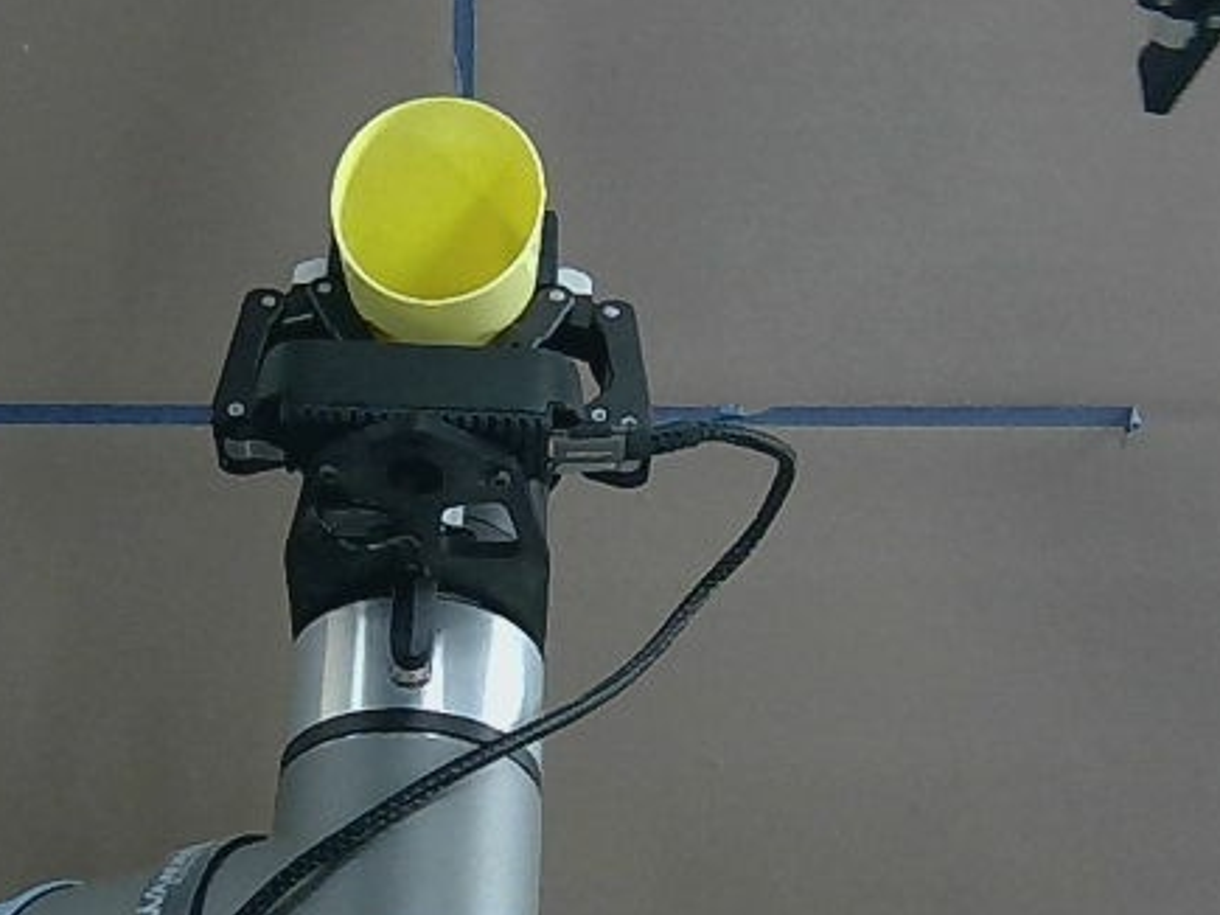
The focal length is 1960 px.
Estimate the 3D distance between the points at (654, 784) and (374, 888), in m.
0.347
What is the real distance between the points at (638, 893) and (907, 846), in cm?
11.6
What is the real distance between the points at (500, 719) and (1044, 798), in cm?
37.4
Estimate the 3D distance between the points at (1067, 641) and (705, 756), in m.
0.169
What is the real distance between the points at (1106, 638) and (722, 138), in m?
0.302
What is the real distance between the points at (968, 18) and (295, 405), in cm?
59.5
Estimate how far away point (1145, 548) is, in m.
0.877
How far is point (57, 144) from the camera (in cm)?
94.6
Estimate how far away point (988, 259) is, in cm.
93.1
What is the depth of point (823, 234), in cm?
93.1
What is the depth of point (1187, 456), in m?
0.894
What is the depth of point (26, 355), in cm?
90.3
